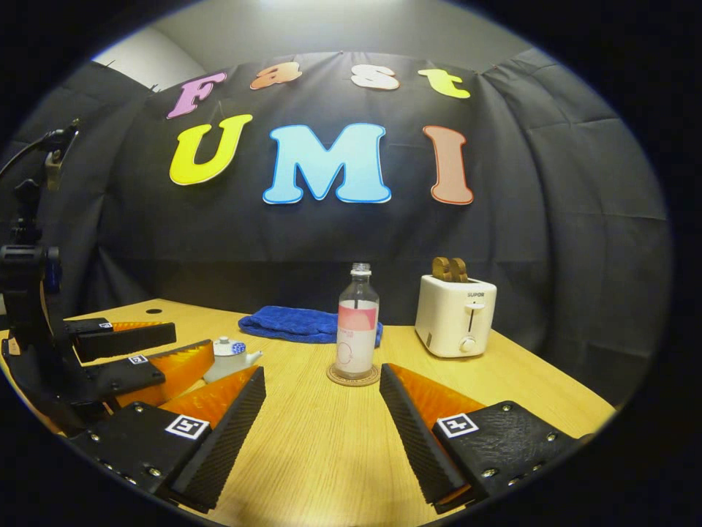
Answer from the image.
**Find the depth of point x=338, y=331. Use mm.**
Approximately 304 mm.

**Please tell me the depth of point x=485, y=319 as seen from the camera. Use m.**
Roughly 0.354 m.

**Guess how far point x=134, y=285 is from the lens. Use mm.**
The camera is 528 mm from point x=134, y=285.

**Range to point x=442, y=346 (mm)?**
About 369 mm.

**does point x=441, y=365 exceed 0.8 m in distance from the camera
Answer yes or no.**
No.

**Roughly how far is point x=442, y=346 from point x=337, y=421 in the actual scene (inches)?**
Roughly 9.7 in.

